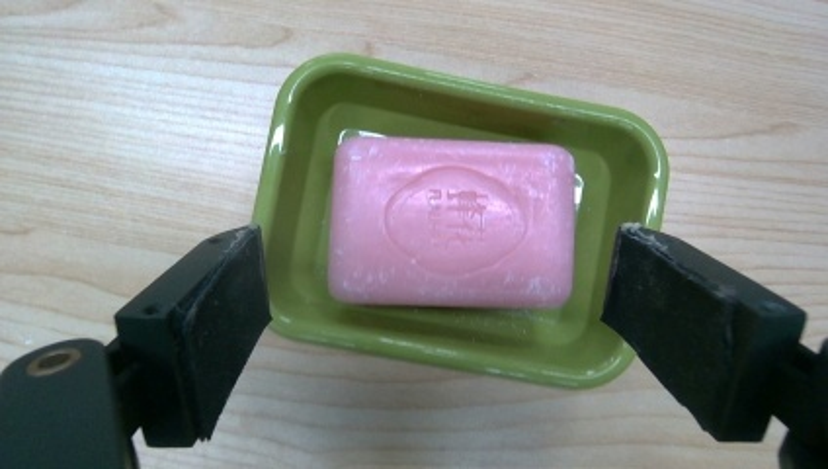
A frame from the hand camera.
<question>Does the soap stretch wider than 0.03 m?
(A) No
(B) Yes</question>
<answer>B</answer>
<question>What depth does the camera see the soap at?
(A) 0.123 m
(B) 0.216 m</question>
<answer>A</answer>
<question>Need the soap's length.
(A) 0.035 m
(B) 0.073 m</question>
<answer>B</answer>
